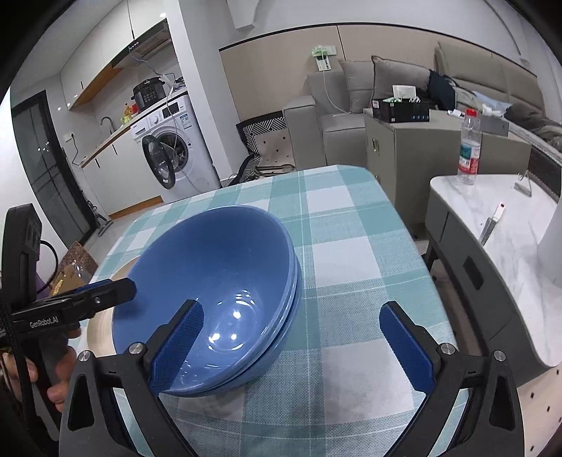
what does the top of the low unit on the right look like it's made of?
it looks like white marble, or something with a marble finish.
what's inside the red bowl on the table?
the bowl is actually blue, and it looks empty.
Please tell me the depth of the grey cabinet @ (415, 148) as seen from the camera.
~21.4 inches.
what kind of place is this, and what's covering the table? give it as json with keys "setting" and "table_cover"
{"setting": "home interior with a living area and a kitchen area", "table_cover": "checked tablecloth"}
